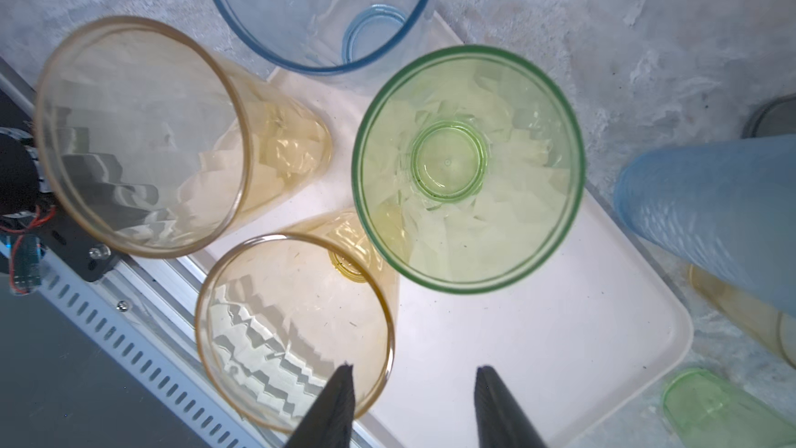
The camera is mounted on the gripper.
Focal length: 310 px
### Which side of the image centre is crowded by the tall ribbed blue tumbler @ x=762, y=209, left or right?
right

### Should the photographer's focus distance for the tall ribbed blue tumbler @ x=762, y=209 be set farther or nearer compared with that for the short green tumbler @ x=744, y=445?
nearer

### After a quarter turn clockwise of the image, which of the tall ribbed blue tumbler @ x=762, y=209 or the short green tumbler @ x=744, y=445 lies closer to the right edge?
the tall ribbed blue tumbler

